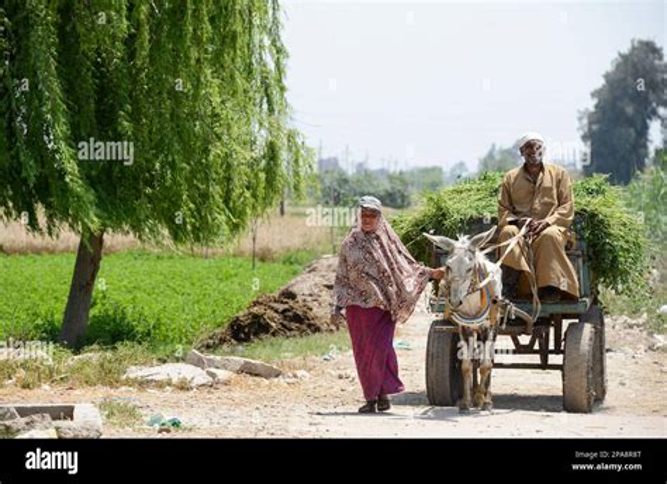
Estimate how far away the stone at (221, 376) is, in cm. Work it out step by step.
Edges: (205, 371), (233, 376)
True size ~ 32.0 cm
Size in pixels = sqrt((233 - 205)**2 + (376 - 371)**2) = 28 px
Focal length ~ 1230 px
Depth = focal length * true size / size in pixels = 1230 * 32.0 / 28 = 1405.7 cm
